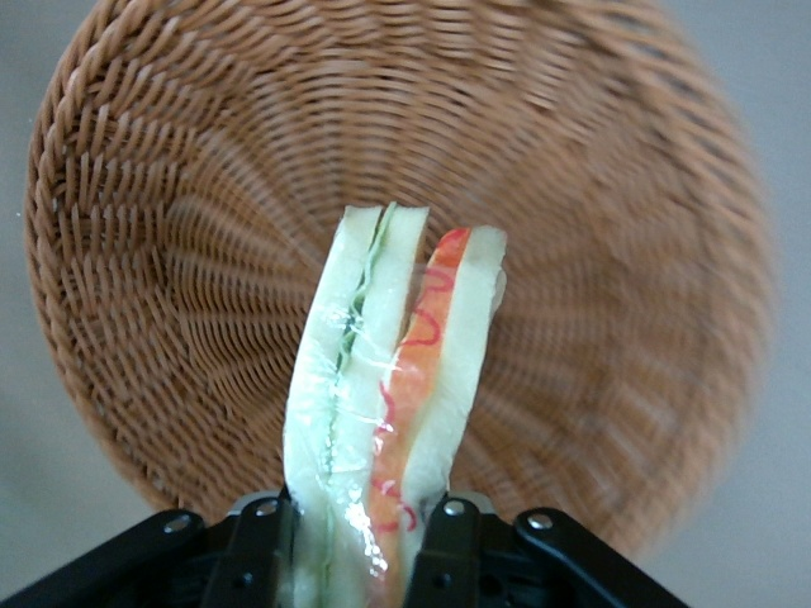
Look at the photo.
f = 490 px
The TCP must translate sideways to align with the sandwich near (388, 407), by 0.7 centimetres right.
The sandwich near (388, 407) appears at a camera distance of 12.8 centimetres.
